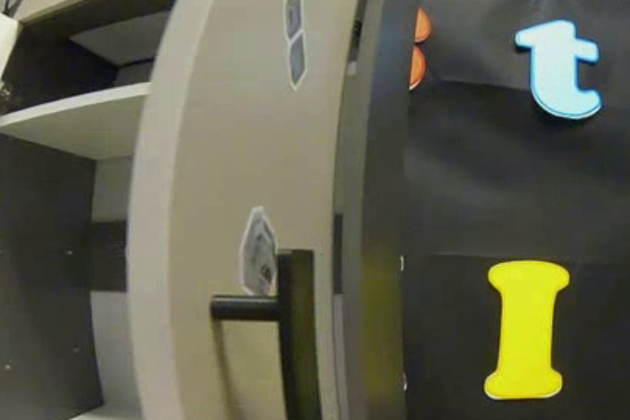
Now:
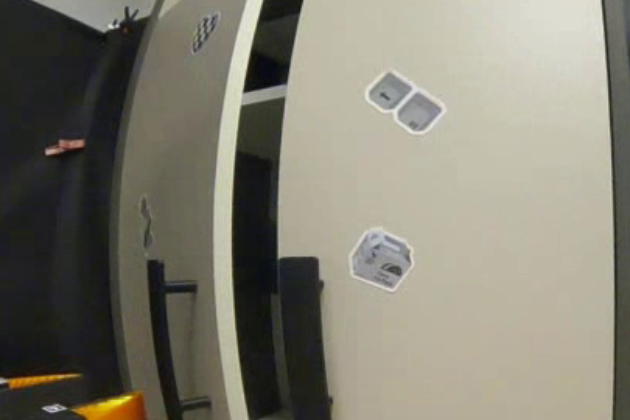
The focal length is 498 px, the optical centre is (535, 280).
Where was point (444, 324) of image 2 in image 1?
hidden
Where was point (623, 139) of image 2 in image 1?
[351, 142]
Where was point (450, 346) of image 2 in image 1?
hidden
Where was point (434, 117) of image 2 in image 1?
hidden
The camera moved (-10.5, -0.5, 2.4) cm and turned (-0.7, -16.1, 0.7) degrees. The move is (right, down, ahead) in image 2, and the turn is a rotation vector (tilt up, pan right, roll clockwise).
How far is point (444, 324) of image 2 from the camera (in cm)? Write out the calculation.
In image 1: hidden, so can't triangulate
Estimated depth ≈ 37.1 cm
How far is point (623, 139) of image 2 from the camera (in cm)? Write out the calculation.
In image 1: (351, 142)
Lens distortion: too large to triangulate
Estimated depth ≈ 35.5 cm
